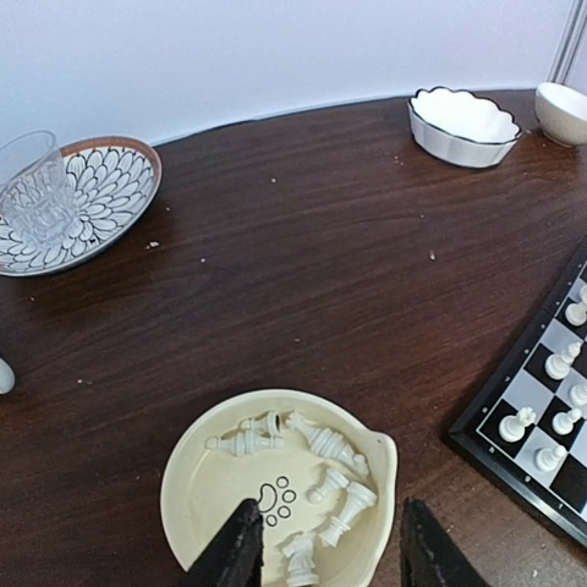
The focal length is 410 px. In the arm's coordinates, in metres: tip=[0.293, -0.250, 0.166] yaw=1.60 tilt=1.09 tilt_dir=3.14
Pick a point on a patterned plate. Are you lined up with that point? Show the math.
Patterned plate: at (113, 170)
Going straight down, the gripper lands at: (317, 552)
Error right in the picture ≈ -0.234 m
Error up in the picture ≈ 0.344 m
Picture right, in the arm's axes = (cos(yaw), sin(yaw)) = (cos(1.60), sin(1.60)) = (-0.029, 1.000)
Picture up, in the arm's axes = (-sin(yaw), cos(yaw)) = (-1.000, -0.029)
Move = error right · picture right + error up · picture up = -0.234 · (-0.029, 1.000) + 0.344 · (-1.000, -0.029) = (-0.337, -0.244) m
Target = tip + move = (0.293, -0.250) + (-0.337, -0.244) = (-0.044, -0.494) m
Distance to move = √((-0.337)² + (-0.244)²) = 0.416 m
Lined up (within 0.02 m)? 0.416 ≥ 0.02, so no
